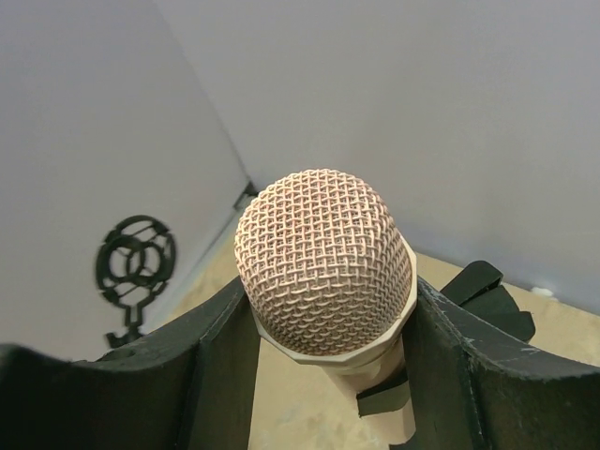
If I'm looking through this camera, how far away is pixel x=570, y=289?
about 19.6 inches
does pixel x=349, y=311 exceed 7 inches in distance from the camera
no
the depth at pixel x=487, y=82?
about 14.0 inches
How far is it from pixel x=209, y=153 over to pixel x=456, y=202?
about 15.8 inches
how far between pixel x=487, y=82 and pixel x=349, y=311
about 13.3 inches
